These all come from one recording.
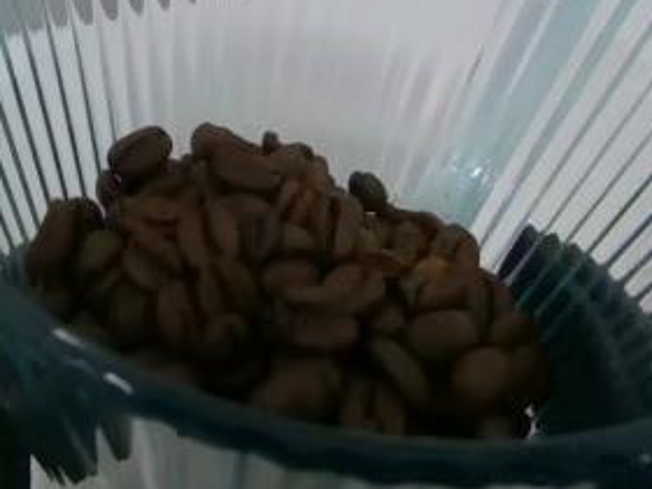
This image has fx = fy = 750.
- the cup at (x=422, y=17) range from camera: 13 cm.
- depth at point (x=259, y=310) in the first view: 10 cm.
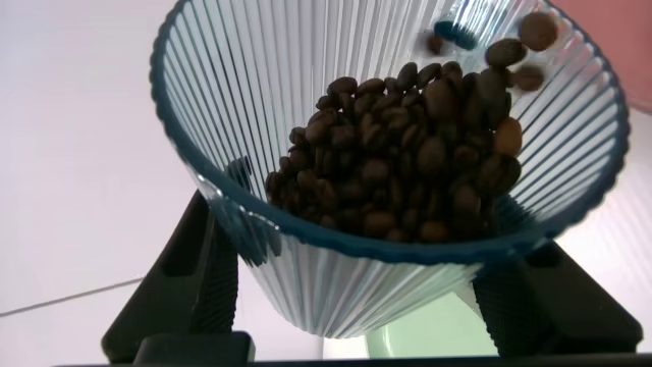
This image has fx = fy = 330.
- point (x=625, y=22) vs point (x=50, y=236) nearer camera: Point (x=625, y=22).
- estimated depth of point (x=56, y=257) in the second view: 36 cm.
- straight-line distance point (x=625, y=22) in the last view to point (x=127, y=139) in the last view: 38 cm.
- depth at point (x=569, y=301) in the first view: 11 cm.
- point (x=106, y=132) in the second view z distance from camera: 32 cm.
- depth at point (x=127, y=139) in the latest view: 33 cm.
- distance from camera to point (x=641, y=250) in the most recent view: 17 cm.
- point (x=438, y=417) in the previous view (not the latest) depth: 9 cm.
